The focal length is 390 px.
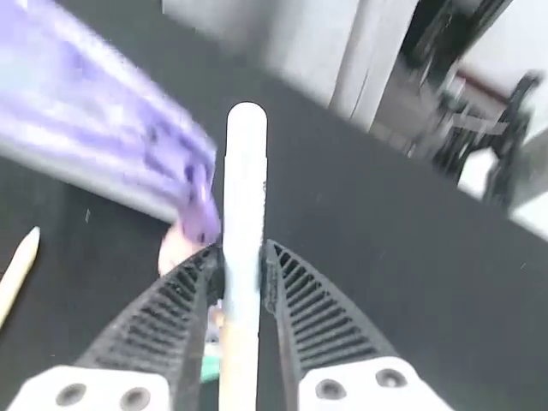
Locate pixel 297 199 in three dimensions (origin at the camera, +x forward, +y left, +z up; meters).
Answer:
(0.320, -0.013, 0.006)

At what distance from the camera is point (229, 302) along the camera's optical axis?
13.6cm

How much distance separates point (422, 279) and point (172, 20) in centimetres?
32.5

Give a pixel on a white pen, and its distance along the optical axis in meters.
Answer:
(246,154), 0.127 meters

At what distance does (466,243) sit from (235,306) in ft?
0.881

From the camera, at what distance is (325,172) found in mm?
337

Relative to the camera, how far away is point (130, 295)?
0.263 m

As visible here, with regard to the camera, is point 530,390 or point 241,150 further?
point 530,390

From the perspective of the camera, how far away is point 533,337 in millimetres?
314

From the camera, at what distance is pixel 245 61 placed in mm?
367

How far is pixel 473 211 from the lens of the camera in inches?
13.92

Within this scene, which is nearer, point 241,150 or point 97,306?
point 241,150

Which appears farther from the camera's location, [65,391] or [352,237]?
[352,237]

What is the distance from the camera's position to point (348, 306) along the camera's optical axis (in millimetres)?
102

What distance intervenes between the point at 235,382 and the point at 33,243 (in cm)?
19.5

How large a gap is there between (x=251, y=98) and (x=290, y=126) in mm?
44

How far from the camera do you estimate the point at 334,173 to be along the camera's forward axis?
0.339m

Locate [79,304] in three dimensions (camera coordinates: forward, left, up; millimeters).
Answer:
(255, 133, -65)
